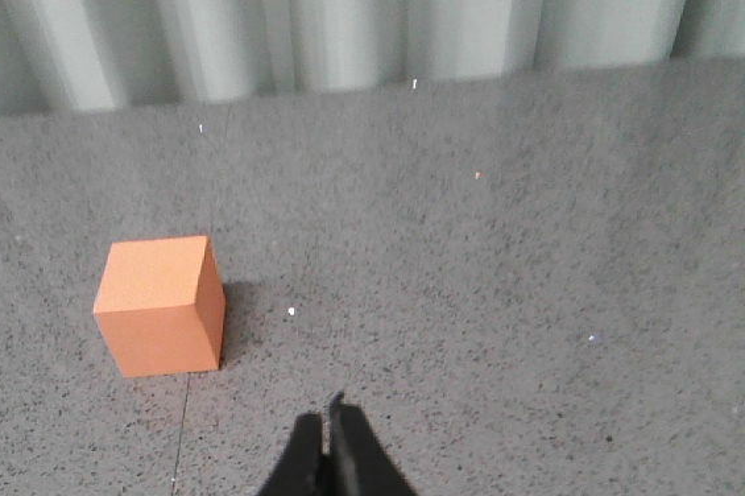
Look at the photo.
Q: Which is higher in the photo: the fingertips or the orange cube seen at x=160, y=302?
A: the orange cube seen at x=160, y=302
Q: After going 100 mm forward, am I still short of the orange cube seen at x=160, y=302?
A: yes
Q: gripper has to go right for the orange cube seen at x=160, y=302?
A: no
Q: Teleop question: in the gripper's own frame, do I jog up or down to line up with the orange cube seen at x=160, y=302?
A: down
